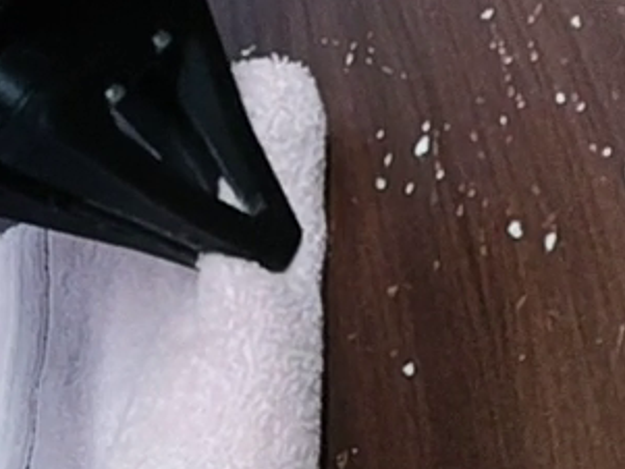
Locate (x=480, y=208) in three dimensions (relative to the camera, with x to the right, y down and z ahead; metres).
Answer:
(0.042, -0.006, 0.170)

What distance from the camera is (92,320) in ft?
0.740

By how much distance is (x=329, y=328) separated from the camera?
18.6cm

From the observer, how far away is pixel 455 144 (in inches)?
7.18

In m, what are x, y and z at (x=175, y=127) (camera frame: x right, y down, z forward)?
(-0.034, -0.027, 0.170)

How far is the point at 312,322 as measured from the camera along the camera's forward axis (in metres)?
0.176

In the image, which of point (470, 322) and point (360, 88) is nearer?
point (470, 322)

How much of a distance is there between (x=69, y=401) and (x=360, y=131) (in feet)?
0.437

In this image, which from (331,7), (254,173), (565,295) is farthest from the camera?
(331,7)

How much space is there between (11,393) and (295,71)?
16.4 centimetres

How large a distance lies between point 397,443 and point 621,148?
0.282 feet

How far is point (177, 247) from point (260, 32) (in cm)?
12.7

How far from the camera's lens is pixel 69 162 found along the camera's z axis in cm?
13.6

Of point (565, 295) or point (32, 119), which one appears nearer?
point (32, 119)

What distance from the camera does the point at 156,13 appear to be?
14.9 cm

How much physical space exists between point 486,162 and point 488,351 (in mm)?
49

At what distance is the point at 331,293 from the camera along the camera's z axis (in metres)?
0.191

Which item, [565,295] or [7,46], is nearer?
[7,46]

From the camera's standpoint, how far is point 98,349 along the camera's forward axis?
0.217m

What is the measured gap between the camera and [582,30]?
169 millimetres

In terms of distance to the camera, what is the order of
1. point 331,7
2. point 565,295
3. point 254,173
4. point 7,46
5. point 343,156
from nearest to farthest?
point 7,46, point 565,295, point 254,173, point 343,156, point 331,7

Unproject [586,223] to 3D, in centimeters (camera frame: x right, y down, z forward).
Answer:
(6.2, -0.3, 15.1)

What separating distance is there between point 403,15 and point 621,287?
0.115 metres
